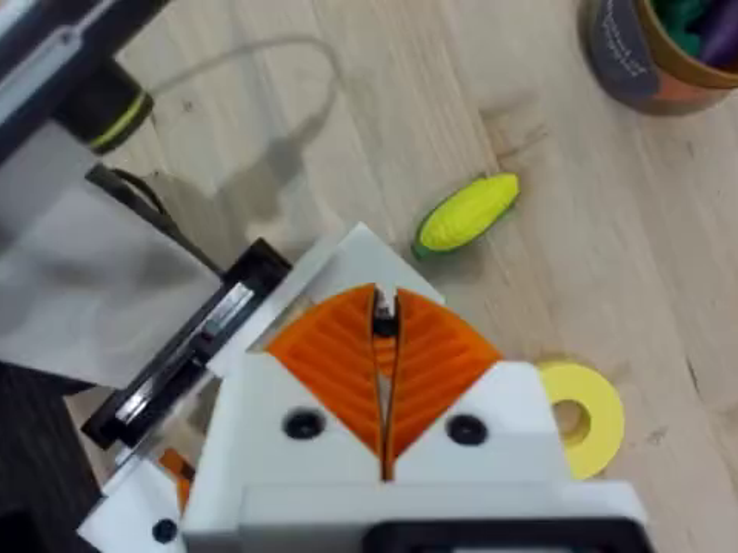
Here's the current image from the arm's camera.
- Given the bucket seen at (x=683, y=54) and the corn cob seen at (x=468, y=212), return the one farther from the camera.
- The corn cob
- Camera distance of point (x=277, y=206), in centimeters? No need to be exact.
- 41 centimeters
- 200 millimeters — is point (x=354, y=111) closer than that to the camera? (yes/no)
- No
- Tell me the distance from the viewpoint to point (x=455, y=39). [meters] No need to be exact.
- 0.41 meters
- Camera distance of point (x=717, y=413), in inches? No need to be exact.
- 17 inches
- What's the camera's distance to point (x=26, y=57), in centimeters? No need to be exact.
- 11 centimeters
